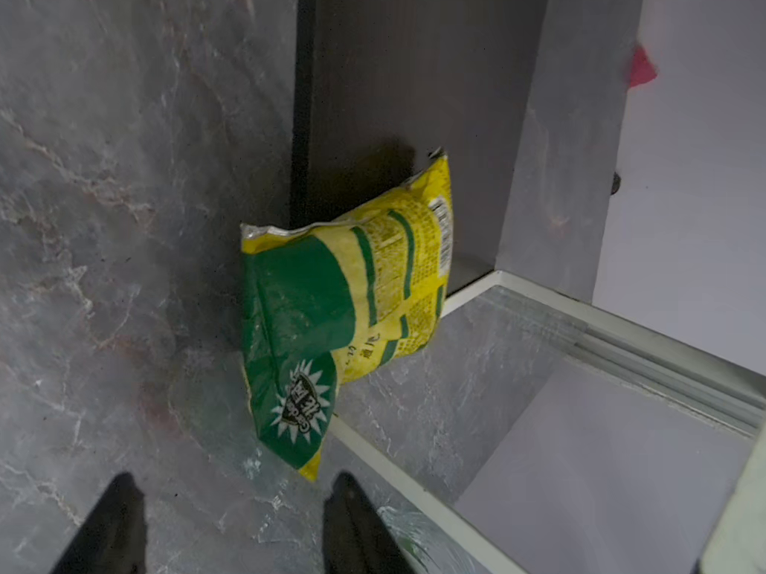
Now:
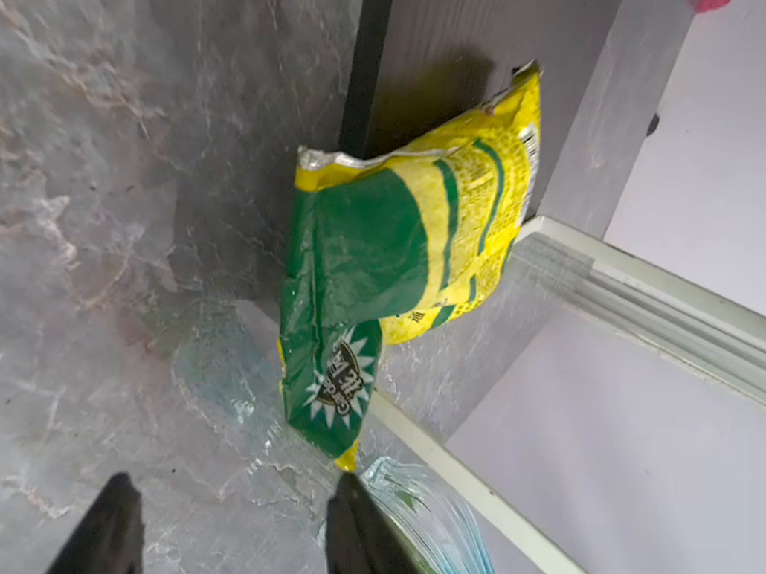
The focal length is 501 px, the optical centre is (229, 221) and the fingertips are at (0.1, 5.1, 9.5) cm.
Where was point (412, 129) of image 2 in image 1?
[346, 204]
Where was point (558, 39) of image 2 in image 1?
[472, 126]
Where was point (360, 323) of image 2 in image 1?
[313, 356]
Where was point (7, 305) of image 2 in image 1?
[45, 343]
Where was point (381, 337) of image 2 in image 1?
[335, 370]
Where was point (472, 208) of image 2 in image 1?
[387, 261]
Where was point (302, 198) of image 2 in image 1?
[246, 259]
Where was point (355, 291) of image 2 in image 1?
[294, 326]
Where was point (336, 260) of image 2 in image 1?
[276, 302]
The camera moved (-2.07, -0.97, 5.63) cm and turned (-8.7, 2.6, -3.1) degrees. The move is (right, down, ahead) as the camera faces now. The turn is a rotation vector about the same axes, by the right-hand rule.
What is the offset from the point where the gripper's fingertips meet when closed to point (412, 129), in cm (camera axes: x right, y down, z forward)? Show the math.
In image 1: (346, 204)
Lens distortion: small
Corrected for the turn = (346, 204) rotated by (8.7, -2.6, 3.1) degrees = (327, 133)
Parallax in x = 327 − 412 = -85 px
Pixels from centre = 327 − 229 = 98 px
Depth = (focal length × move right − pixels from centre × move ahead) ÷ parallax = (501 × (-2.07) − 98 × 5.63) ÷ (-85) = (-1037.07 − 551.74) ÷ (-85) = -1588.81 ÷ (-85) = 18.7 cm
Right of the camera ≈ 6.8 cm
Down from the camera ≈ -3.2 cm
From the fingertips = (right, down, depth) − fingertips = (6.8, -3.2, 18.7) − (0.1, 5.1, 9.5) = (6.7, -8.3, 9.2) cm
Between the fingers? no
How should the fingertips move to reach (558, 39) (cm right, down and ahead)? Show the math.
In image 1: (472, 126)
Lens distortion: small
Corrected for the turn = (472, 126) rotated by (8.7, -2.6, 3.1) degrees = (460, 60)
Parallax in x = 460 − 558 = -98 px
Pixels from centre = 460 − 229 = 231 px
Depth = (focal length × move right − pixels from centre × move ahead) ÷ parallax = (501 × (-2.07) − 231 × 5.63) ÷ (-98) = (-1037.07 − 1300.53) ÷ (-98) = -2337.6 ÷ (-98) = 23.9 cm
Right of the camera ≈ 15.7 cm
Down from the camera ≈ -8.1 cm
From the fingertips = (right, down, depth) − fingertips = (15.7, -8.1, 23.9) − (0.1, 5.1, 9.5) = (15.6, -13.2, 14.4) cm
Between the fingers? no
